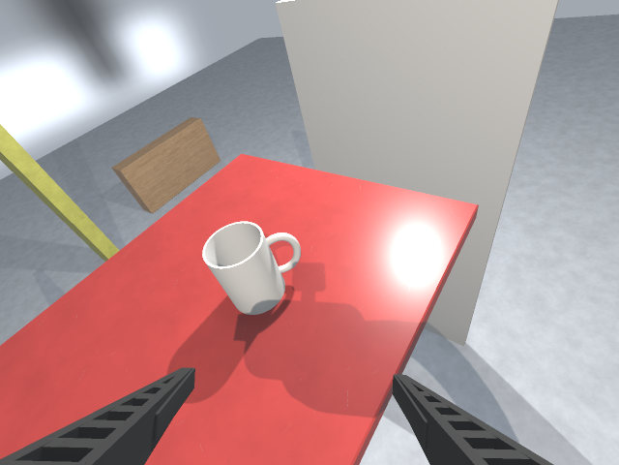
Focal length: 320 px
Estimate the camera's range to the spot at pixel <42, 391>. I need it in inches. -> 15.8 inches.
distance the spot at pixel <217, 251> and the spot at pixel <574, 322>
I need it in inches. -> 55.1 inches.
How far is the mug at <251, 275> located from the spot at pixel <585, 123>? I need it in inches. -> 100.8 inches.
